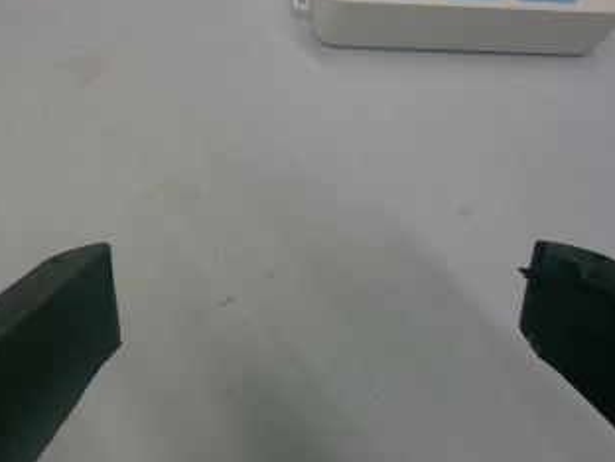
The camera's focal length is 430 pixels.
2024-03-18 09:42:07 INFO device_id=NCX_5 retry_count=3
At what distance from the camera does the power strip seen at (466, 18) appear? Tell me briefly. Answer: 22.3 centimetres or so.
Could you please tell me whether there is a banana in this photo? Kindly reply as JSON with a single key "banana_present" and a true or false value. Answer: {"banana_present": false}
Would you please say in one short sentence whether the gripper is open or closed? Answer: The gripper is open.
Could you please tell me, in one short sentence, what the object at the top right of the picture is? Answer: It is a whitish plastic casing with rounded corners and a small looped tab at its left end, which looks like a power strip.
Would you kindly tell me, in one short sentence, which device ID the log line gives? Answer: The device ID in the log line is NCX_5.
